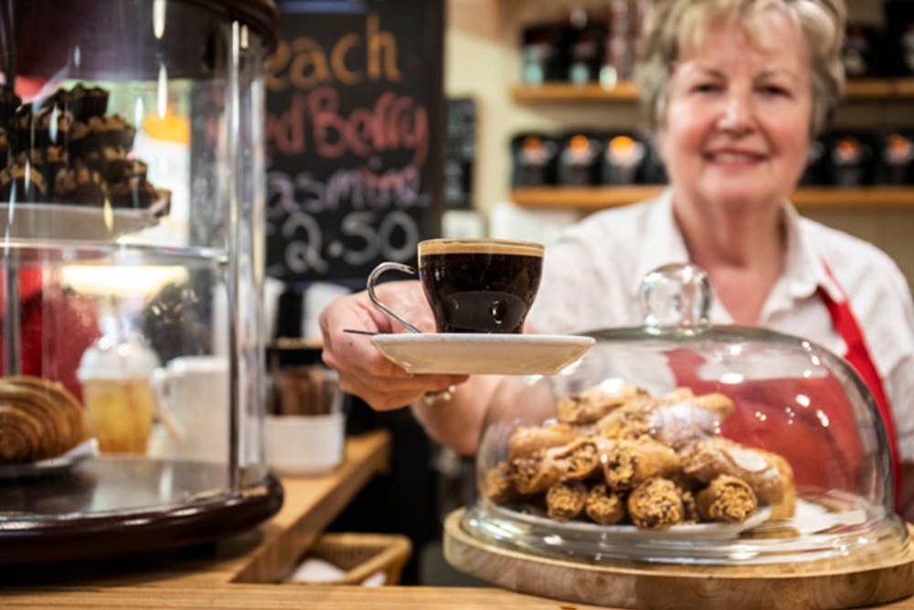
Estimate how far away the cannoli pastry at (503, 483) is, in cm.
110.3
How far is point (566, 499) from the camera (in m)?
0.998
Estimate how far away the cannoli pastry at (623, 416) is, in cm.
103.2
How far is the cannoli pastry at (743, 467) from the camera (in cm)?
99.0
